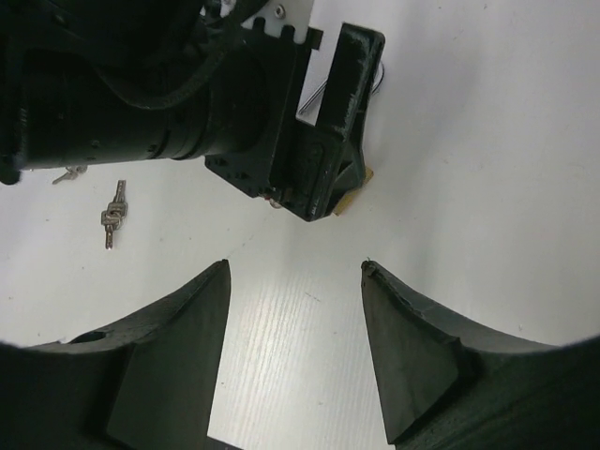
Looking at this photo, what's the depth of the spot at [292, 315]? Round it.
about 30 cm
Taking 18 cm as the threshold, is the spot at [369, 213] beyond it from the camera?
yes
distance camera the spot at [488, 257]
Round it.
about 26 cm
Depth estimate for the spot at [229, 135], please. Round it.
about 17 cm
